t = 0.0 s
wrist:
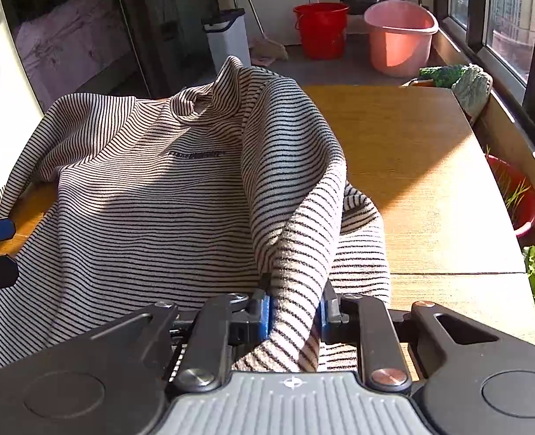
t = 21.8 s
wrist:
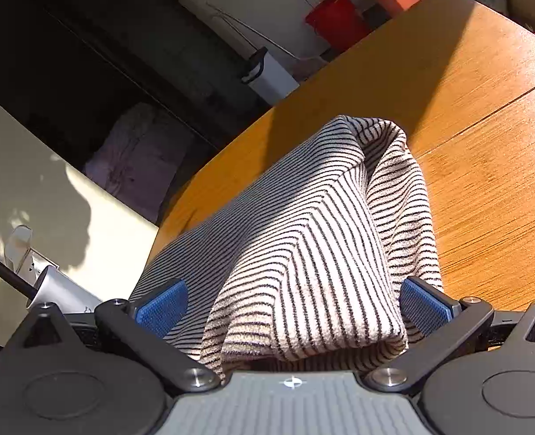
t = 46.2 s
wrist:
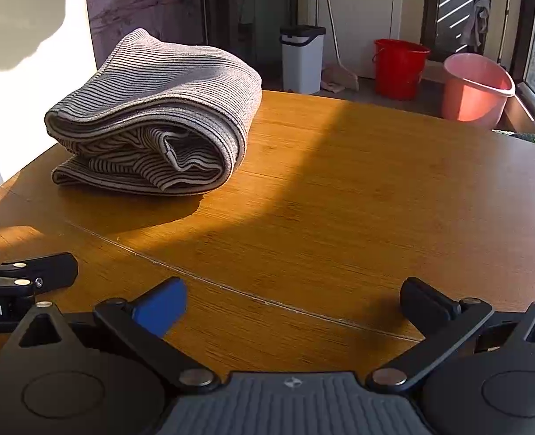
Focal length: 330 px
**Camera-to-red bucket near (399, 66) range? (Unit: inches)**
63.8 inches.

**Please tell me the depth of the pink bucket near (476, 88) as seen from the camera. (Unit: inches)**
49.7 inches.

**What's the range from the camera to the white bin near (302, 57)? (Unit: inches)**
63.9 inches.

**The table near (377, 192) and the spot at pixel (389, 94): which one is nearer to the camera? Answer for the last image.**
The table near (377, 192).

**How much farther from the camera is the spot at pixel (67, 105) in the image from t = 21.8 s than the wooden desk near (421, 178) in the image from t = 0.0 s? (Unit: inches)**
54.8 inches.

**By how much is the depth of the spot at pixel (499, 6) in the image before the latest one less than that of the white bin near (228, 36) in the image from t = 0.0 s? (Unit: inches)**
33.8 inches.

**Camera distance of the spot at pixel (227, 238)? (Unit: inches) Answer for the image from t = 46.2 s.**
7.9 inches.

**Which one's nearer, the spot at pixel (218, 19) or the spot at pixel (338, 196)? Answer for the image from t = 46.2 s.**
The spot at pixel (338, 196).

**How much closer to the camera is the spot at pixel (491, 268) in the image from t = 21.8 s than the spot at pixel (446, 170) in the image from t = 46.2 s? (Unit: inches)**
4.8 inches.

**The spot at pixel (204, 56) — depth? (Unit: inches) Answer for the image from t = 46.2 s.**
11.0 inches.

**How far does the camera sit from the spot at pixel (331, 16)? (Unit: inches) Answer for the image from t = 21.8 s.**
65.8 inches.

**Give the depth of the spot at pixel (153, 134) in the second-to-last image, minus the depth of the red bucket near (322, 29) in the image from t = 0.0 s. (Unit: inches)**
17.6 inches.

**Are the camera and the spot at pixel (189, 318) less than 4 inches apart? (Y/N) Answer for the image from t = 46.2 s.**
N.

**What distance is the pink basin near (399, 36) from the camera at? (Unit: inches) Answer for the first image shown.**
53.8 inches.

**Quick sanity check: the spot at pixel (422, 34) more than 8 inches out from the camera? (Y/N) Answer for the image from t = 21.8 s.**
Y.

